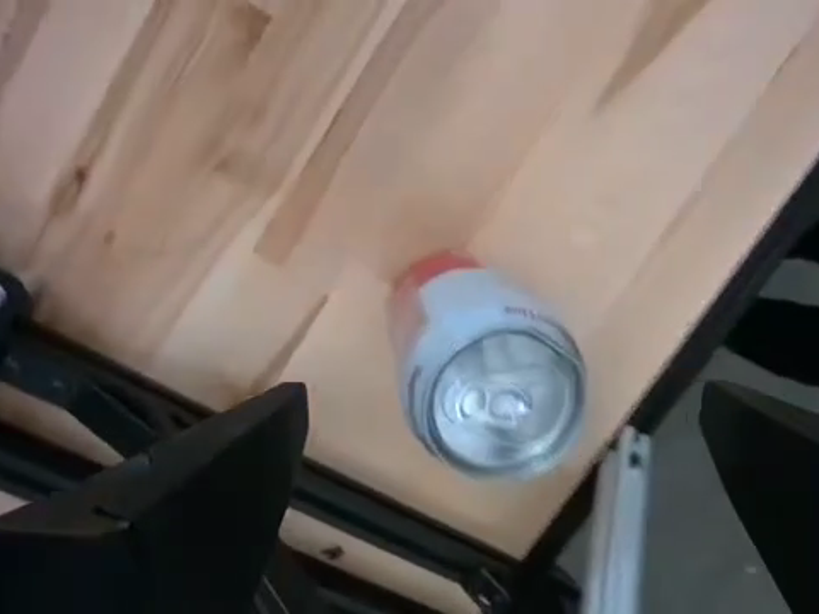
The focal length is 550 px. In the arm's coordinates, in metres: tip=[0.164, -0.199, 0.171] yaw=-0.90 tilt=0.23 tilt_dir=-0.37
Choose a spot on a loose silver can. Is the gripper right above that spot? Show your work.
Loose silver can: pixel (490, 384)
Spot straight below the gripper: (441, 310)
Gap right in the picture: about 0.013 m
Gap up in the picture: about -0.022 m
Picture right, in the arm's axes = (cos(yaw), sin(yaw)) = (cos(-0.90), sin(-0.90)) = (0.622, -0.783)
Picture up, in the arm's axes = (-sin(yaw), cos(yaw)) = (0.783, 0.622)
Move = gap right * picture right + gap up * picture up = 0.013 * (0.622, -0.783) + (-0.022) * (0.783, 0.622) = (-0.009, -0.024) m
New position = tip + move = (0.164, -0.199) + (-0.009, -0.024) = (0.155, -0.223) m
Distance to move = sqrt((-0.009)^2 + (-0.024)^2) = 0.026 m
Lined up (within 0.02 m)? 0.026 >= 0.02, so no
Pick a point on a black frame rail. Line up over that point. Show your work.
Black frame rail: pixel (714, 330)
Spot straight below the gripper: (441, 310)
Gap right in the picture: about 0.185 m
Gap up in the picture: about -0.047 m
Picture right, in the arm's axes = (cos(yaw), sin(yaw)) = (cos(-0.90), sin(-0.90)) = (0.622, -0.783)
Picture up, in the arm's axes = (-sin(yaw), cos(yaw)) = (0.783, 0.622)
Move = gap right * picture right + gap up * picture up = 0.185 * (0.622, -0.783) + (-0.047) * (0.783, 0.622) = (0.078, -0.174) m
New position = tip + move = (0.164, -0.199) + (0.078, -0.174) = (0.242, -0.373) m
Distance to move = sqrt(0.078^2 + (-0.174)^2) = 0.191 m
Lined up before the move (within 0.02 m)? 0.191 >= 0.02, so no
